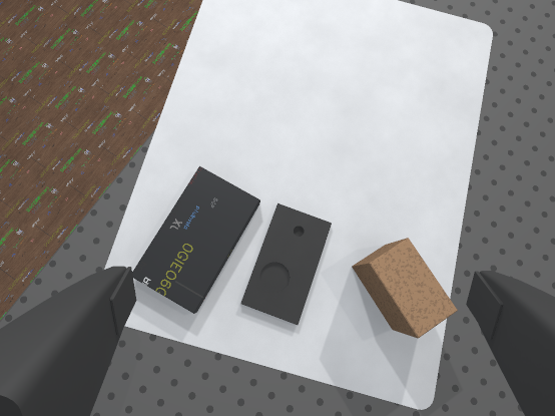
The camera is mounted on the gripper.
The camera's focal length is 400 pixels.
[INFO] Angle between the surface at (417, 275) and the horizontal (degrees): 0
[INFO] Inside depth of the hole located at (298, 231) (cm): 0.6
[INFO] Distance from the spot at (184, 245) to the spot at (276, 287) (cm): 9.6
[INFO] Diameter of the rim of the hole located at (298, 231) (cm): 1.1
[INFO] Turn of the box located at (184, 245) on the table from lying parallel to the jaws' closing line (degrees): 61
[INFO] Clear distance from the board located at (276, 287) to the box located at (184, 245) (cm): 1.7
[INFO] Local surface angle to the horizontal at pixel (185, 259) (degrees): 0
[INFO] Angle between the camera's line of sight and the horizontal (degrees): 79
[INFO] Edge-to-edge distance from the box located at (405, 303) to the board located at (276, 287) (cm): 3.3
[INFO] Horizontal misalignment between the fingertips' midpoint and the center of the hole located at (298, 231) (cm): 5.8
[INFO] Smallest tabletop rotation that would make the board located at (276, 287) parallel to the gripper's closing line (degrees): 71
